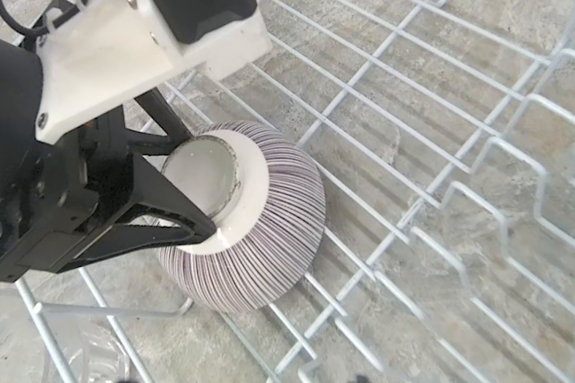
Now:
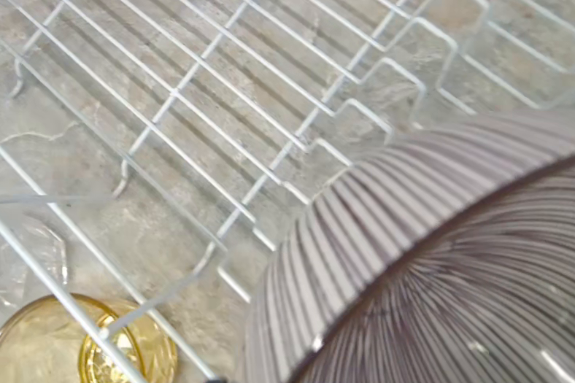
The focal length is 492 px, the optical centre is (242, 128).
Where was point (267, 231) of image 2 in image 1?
[333, 372]
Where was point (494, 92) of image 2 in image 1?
out of view
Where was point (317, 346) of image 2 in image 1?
moved
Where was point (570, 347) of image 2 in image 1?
out of view
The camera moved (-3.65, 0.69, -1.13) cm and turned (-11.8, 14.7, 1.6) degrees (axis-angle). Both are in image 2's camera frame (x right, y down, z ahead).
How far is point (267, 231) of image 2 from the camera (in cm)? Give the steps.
In image 1: (333, 372)
Lens distortion: small, but non-square pixels can throw off triangulation
Estimated depth: about 31.3 cm
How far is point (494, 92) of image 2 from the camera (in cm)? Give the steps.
In image 1: out of view, so can't triangulate
Estimated depth: about 31.3 cm
